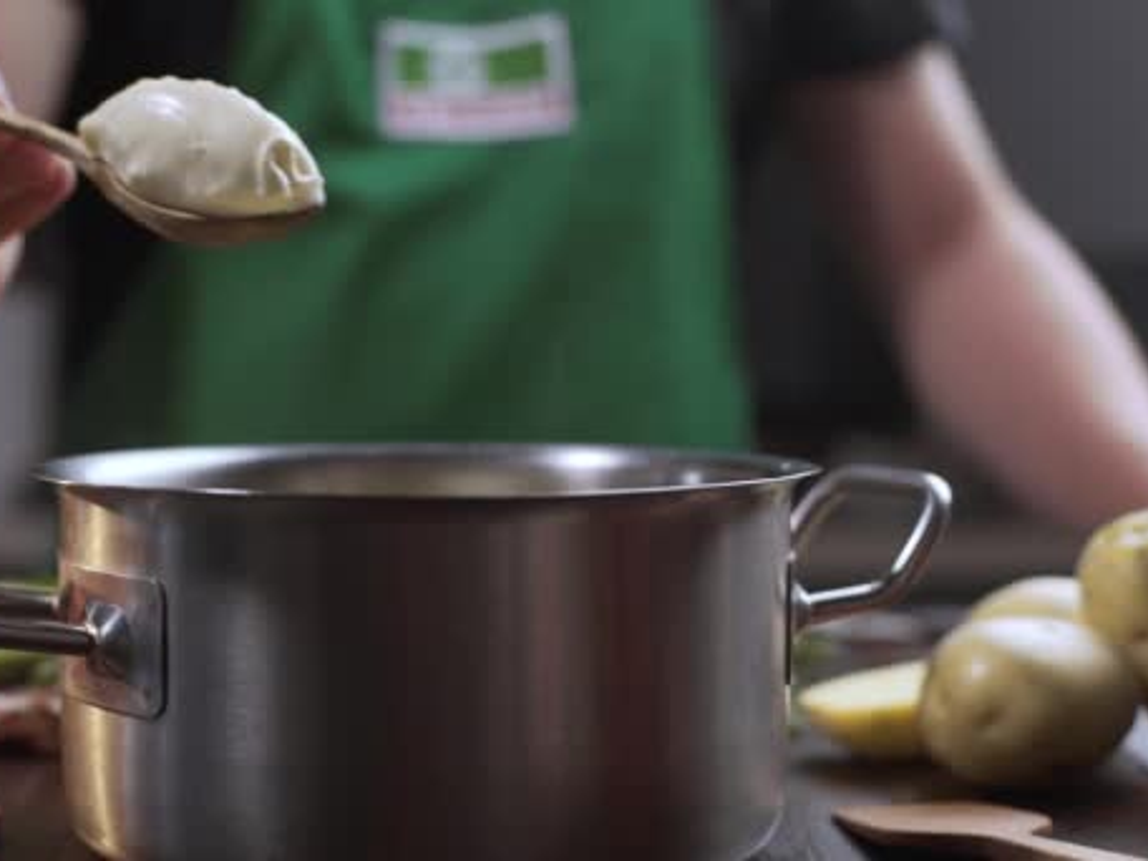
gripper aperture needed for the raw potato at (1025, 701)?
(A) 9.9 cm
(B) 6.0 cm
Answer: (B)
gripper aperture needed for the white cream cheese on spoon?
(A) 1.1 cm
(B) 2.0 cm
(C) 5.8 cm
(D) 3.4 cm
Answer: (D)
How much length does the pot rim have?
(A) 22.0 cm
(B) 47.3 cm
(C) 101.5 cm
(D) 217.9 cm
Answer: (A)
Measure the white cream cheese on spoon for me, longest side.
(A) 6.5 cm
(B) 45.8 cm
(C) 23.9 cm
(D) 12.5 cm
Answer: (A)
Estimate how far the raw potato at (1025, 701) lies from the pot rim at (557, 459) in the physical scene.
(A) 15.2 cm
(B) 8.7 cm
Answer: (A)
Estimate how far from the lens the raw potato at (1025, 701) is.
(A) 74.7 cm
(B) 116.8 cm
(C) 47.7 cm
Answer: (A)
